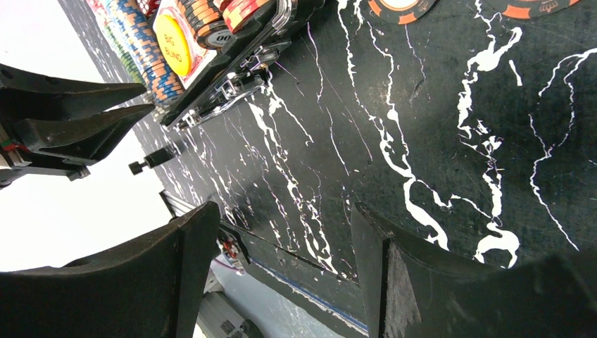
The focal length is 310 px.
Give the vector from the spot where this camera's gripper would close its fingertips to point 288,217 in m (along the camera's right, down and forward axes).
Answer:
(-0.004, 0.034, 0.194)

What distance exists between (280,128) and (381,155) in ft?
0.333

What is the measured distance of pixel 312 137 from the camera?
0.241 metres

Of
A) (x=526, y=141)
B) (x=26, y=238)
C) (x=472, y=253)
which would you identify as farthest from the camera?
(x=26, y=238)

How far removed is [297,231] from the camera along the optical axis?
34.3 cm

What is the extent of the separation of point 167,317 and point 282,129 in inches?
7.64

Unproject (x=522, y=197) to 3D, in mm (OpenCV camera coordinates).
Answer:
(108, 12, 146)

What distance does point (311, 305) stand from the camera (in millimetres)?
426

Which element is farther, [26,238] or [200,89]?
[26,238]

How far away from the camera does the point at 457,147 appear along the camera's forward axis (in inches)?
6.21

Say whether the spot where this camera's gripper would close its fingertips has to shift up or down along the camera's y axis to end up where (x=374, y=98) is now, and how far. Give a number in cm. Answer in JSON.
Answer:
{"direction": "up", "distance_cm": 6.1}

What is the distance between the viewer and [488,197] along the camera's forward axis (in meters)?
0.159

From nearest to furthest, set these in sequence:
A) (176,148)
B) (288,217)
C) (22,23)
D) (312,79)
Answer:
(312,79)
(288,217)
(176,148)
(22,23)

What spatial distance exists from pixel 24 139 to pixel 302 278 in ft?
1.062

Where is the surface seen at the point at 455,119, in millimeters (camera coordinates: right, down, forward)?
(78, -26, 151)

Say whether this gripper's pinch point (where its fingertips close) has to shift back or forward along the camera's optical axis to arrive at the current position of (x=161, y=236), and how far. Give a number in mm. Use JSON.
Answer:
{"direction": "back", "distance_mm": 54}

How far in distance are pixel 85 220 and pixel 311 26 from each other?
0.752 metres

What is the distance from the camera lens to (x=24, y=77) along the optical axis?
22.6 cm

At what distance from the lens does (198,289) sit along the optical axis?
11.7 cm

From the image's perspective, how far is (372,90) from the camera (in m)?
0.178

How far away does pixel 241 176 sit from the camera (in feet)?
1.241

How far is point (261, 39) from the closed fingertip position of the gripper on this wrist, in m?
0.092

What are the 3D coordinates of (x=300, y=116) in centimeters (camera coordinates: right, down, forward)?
(0.2, -4.3, 23.8)

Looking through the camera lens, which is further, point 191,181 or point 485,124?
point 191,181

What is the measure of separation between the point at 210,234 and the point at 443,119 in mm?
128

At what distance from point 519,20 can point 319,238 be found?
0.799 ft

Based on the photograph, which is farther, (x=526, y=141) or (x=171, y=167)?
(x=171, y=167)
